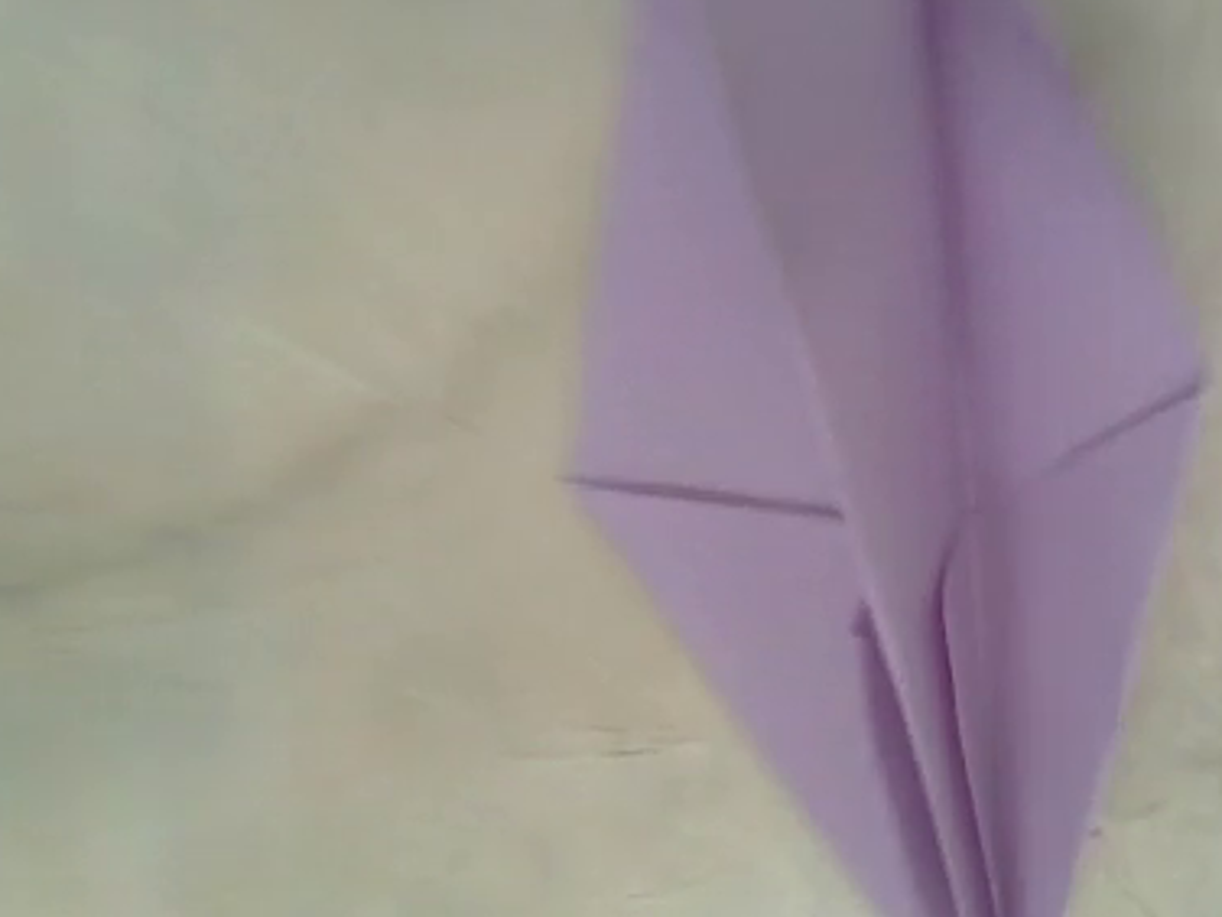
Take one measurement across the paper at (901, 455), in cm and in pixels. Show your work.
Physical size ≈ 10.0 cm
Endpoints: (642, 577), (1187, 322)
Apparent size = √((1187 − 642)² + (577 − 322)²) = 602 px
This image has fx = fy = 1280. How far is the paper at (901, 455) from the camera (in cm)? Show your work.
Distance from the camera = focal length × physical size / apparent size = 1280 × 10.0 / 602 = 21.3 cm
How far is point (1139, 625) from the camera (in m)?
0.206
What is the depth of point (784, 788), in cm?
22.6
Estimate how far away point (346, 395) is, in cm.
24.0
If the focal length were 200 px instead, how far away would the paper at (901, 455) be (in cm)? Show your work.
Distance from the camera = focal length × physical size / apparent size = 200 × 10.0 / 602 = 3.3 cm
